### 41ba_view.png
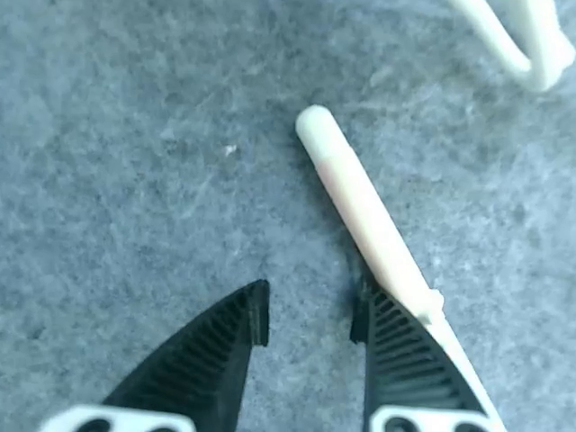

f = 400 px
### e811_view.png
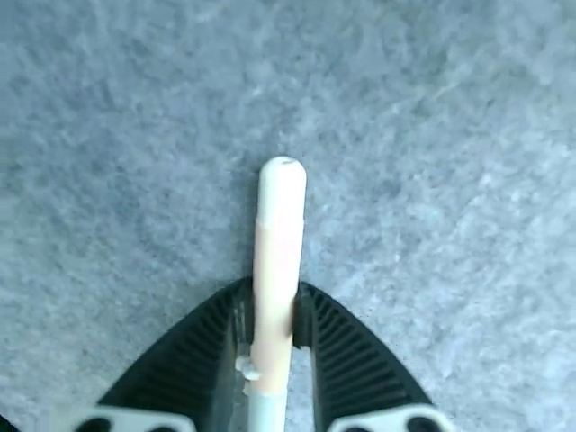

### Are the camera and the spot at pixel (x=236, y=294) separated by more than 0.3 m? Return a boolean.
False

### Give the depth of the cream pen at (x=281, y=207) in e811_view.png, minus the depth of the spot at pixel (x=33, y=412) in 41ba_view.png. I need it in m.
-0.023

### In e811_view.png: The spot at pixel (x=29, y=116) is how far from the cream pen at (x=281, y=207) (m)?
0.065

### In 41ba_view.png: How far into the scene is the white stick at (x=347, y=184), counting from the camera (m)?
0.112

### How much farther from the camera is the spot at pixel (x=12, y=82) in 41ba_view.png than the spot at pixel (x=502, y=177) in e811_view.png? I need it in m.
0.021

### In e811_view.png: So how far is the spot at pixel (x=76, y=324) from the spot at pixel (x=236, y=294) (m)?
0.058

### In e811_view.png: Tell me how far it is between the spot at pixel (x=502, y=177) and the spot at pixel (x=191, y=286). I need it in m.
0.090

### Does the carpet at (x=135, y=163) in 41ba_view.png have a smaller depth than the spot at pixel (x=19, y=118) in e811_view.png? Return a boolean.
False

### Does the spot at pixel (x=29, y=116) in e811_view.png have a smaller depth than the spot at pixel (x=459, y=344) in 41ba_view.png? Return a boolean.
True

